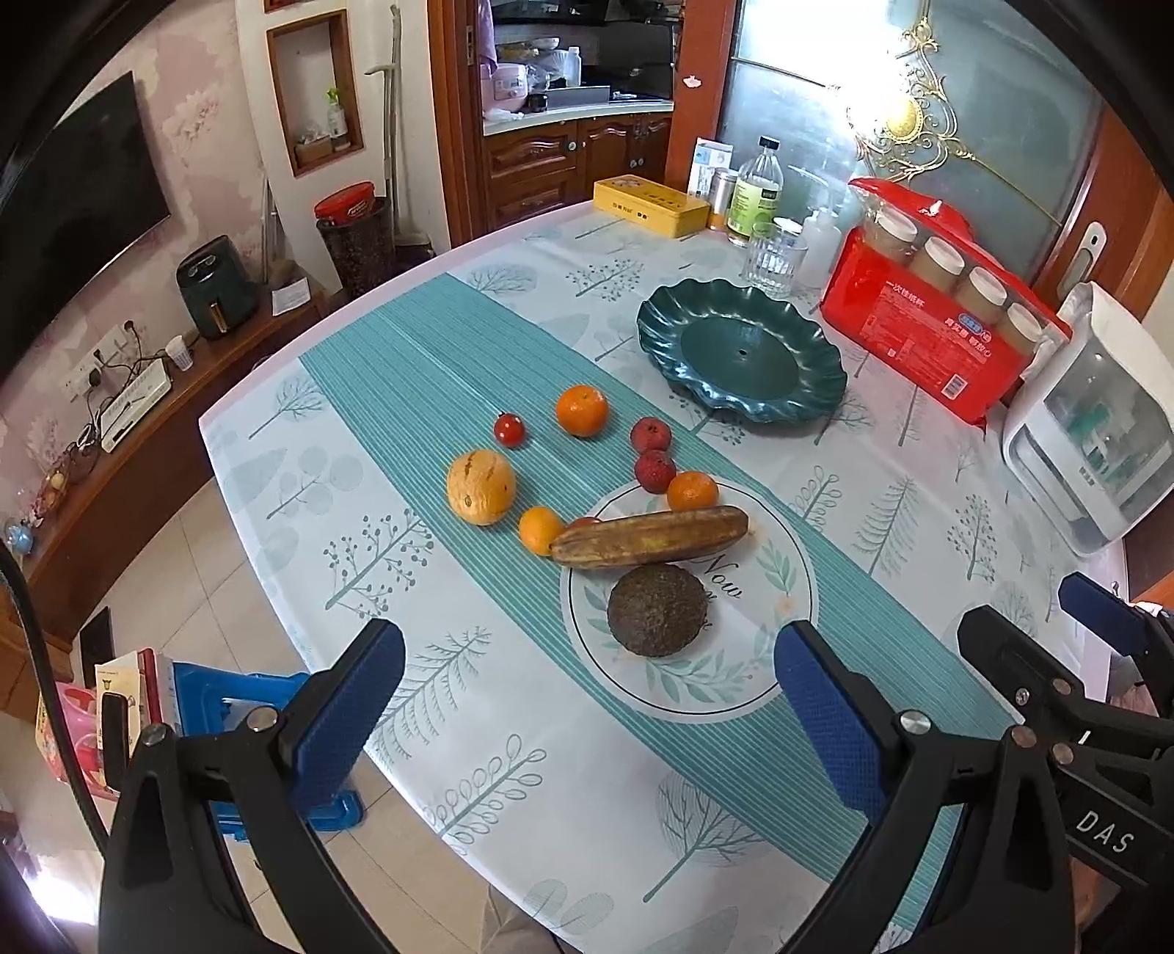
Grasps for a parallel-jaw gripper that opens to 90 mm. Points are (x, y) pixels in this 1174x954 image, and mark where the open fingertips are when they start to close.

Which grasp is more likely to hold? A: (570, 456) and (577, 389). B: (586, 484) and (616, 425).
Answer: A

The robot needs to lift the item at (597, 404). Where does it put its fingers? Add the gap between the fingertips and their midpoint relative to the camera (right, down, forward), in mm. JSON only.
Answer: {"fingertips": [[544, 419], [619, 423]], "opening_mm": 66, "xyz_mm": [-3, -67, 394]}

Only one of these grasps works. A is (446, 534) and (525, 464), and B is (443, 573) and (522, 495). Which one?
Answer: A

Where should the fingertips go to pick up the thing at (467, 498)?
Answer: [[437, 508], [530, 481]]

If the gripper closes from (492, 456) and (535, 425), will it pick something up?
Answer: Yes

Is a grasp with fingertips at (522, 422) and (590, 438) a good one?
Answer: No

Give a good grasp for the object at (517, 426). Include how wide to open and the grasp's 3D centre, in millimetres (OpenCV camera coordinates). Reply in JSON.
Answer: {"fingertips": [[483, 441], [536, 433]], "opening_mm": 47, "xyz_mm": [-65, -52, 386]}

